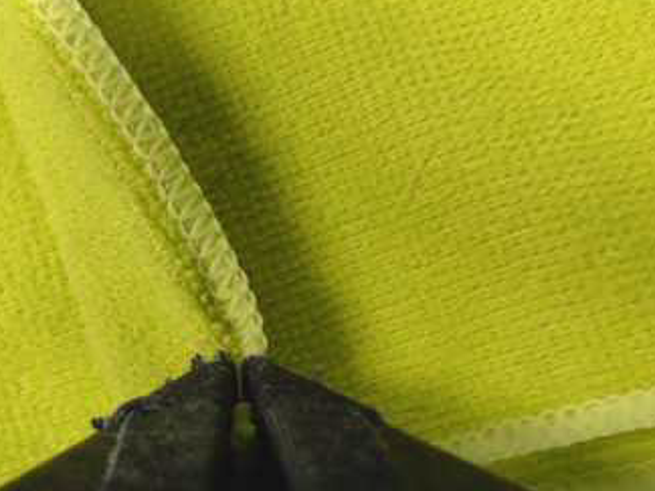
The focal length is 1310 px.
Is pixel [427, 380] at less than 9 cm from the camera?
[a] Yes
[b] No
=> [b]
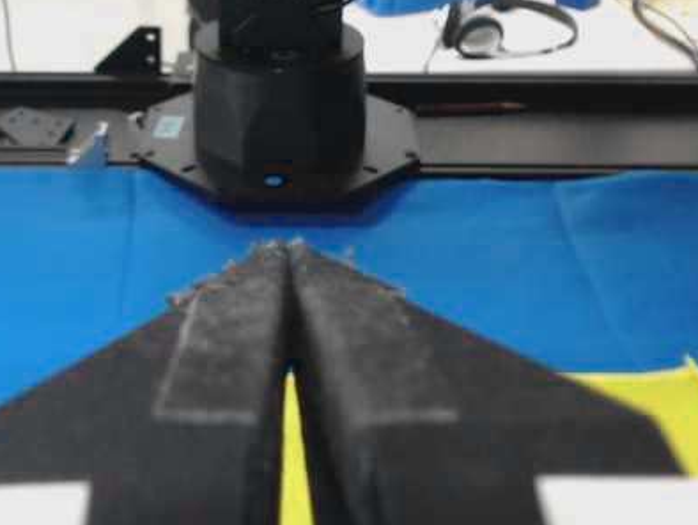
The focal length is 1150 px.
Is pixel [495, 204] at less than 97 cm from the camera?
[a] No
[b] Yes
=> [b]
